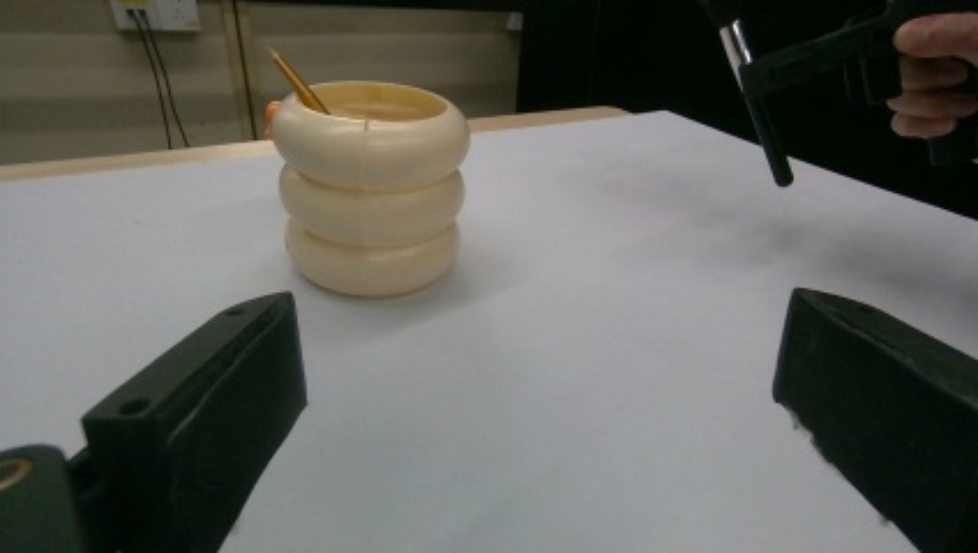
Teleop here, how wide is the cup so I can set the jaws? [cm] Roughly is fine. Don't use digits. Ten centimetres
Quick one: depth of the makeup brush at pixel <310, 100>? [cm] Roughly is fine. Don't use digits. Twenty-five centimetres
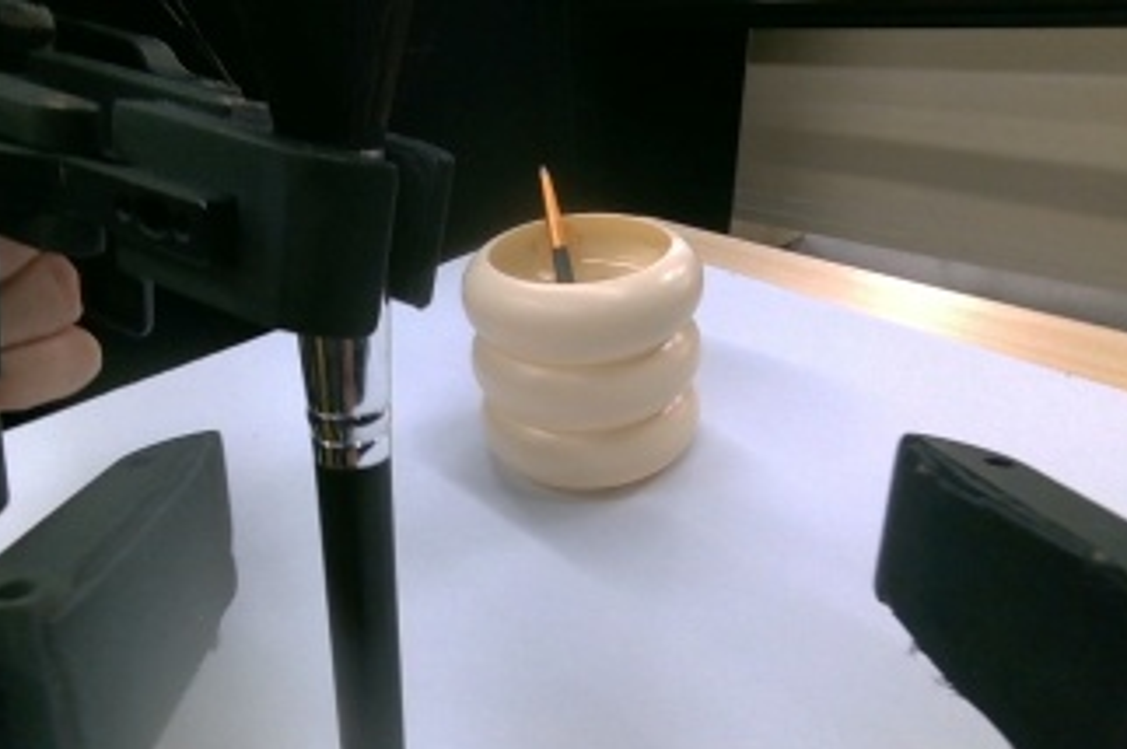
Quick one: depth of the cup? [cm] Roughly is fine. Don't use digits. Twenty-nine centimetres
